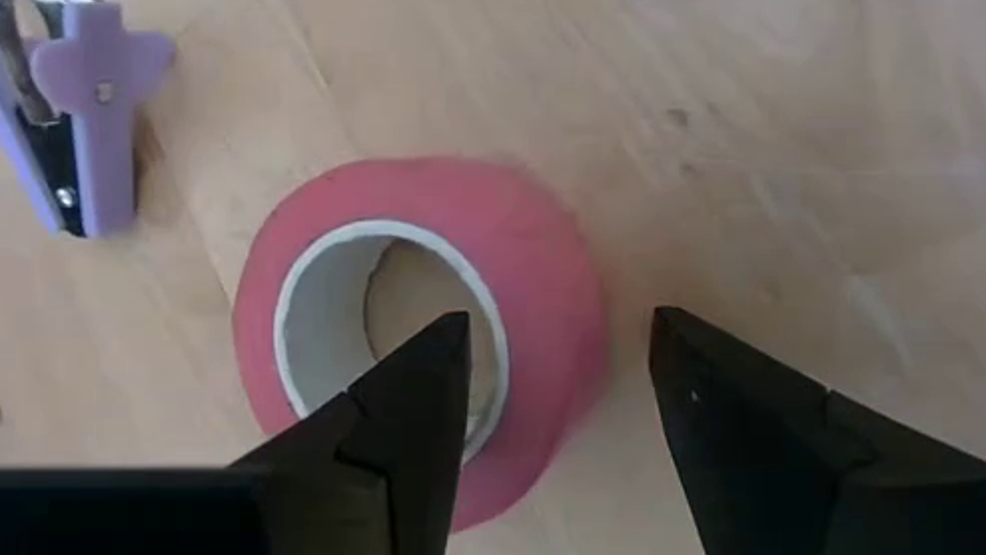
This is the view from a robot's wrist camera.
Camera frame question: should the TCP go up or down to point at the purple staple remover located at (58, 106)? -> up
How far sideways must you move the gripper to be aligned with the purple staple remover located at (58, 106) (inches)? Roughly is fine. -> left 4
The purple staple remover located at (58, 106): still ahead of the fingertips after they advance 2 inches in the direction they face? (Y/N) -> N
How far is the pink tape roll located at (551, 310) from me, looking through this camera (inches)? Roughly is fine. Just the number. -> 4
